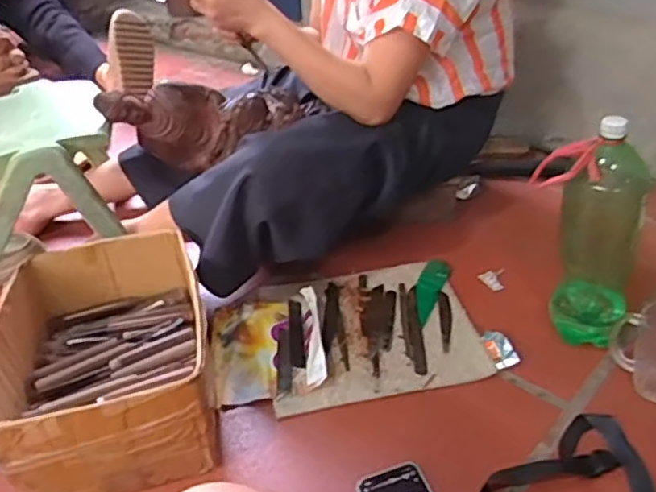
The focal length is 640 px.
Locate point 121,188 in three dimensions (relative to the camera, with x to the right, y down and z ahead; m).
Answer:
(-0.426, -0.118, 1.343)

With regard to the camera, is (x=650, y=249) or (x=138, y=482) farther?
(x=650, y=249)

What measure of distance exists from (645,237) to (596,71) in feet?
1.286

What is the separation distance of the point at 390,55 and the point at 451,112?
7.33 inches

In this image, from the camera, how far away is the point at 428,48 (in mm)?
930

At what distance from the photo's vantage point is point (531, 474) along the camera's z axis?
0.756 meters

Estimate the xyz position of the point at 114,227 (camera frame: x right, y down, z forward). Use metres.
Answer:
(-0.347, -0.030, 1.060)

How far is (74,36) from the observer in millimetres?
1972

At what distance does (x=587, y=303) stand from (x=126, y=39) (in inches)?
52.96

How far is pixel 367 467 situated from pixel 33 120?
0.820 m

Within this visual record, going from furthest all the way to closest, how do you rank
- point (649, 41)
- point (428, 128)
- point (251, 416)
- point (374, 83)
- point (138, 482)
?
point (649, 41), point (428, 128), point (374, 83), point (251, 416), point (138, 482)

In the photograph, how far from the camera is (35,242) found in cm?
117.8

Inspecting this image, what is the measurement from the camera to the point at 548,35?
1.373m

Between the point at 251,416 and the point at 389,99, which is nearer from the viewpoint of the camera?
the point at 251,416

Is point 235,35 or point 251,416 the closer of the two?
point 251,416

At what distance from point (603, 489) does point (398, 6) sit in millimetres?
680

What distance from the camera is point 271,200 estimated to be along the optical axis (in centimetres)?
88.3

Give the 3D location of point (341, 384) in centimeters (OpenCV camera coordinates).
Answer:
(1.9, 19.3, 89.6)

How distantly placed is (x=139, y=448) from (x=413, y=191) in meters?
0.630

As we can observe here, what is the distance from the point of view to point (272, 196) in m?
0.880

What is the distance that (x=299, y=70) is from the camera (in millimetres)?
971

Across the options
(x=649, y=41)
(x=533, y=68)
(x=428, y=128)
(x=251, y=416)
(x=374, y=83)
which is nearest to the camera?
(x=251, y=416)

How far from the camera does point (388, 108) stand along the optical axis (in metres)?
0.976
